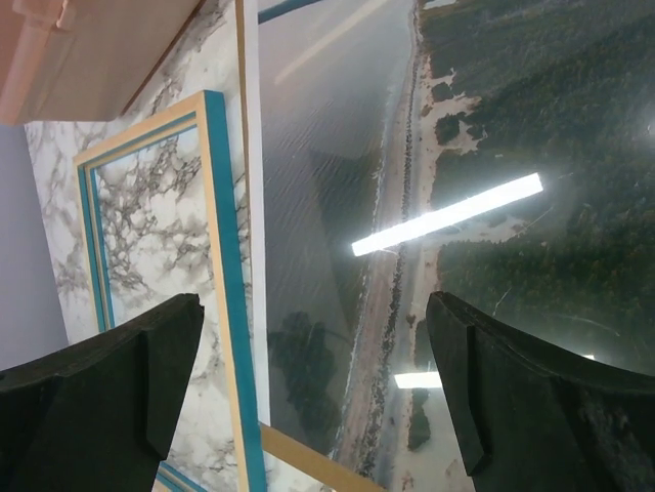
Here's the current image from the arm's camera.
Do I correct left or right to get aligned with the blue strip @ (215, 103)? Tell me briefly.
Aligning the TCP with the blue strip @ (215, 103) requires a shift to the left.
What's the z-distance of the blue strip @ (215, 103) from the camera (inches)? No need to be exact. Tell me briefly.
Measured from the camera, the blue strip @ (215, 103) is 14 inches away.
